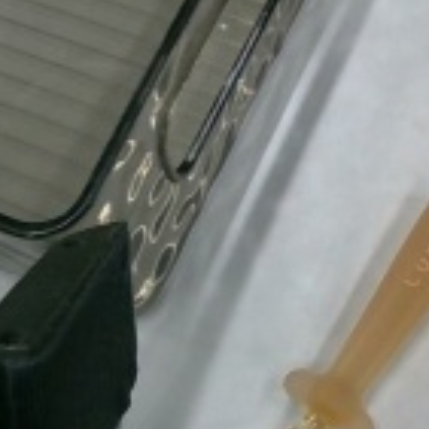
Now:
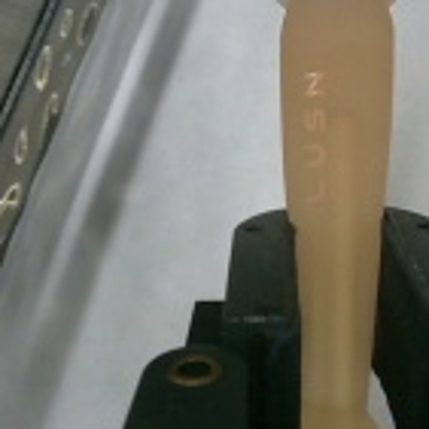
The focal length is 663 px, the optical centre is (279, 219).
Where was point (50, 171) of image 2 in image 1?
[221, 184]
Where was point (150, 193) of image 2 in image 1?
[298, 207]
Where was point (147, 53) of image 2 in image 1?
[302, 101]
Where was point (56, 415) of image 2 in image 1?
[213, 372]
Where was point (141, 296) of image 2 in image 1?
[286, 286]
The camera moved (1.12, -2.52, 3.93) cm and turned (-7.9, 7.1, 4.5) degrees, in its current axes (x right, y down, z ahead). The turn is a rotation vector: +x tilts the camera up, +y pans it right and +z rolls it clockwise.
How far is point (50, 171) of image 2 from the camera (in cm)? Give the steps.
Match in image 1: (221, 184)
Lens distortion: small
Corrected for the turn = (221, 184) rotated by (7.9, -7.1, -4.5) degrees = (129, 98)
Parallax in x = 129 - 50 = 79 px
Pixels from centre = 129 - 279 = -150 px
Depth = (focal length · move right - pixels from centre · move ahead) / parallax = (663 · 1.12 - (-150) · 3.93) / 79 = (742.56 - (-589.5)) / 79 = 1332.06 / 79 = 16.9 cm
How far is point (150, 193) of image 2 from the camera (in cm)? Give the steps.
Match in image 1: (298, 207)
Lens distortion: small
Corrected for the turn = (298, 207) rotated by (7.9, -7.1, -4.5) degrees = (211, 116)
Parallax in y = 116 - 193 = -77 px
Pixels from centre = 116 - 219 = -103 px
Depth = (focal length · move down - pixels from centre · move ahead) / parallax = (663 · (-2.52) - (-103) · 3.93) / (-77) = (-1670.76 - (-404.79)) / (-77) = -1265.97 / (-77) = 16.4 cm
